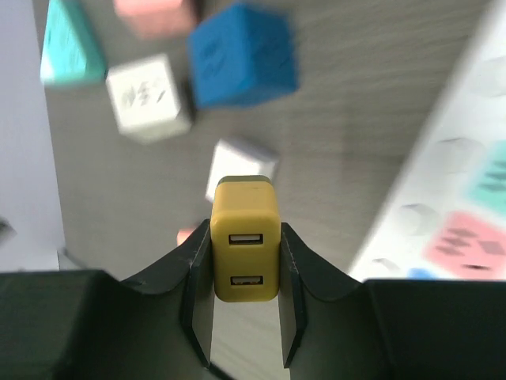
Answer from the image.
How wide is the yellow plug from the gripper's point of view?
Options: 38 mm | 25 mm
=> 25 mm
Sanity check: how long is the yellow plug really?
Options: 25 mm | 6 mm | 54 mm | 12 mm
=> 54 mm
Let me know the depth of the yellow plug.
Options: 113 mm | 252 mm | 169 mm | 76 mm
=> 113 mm
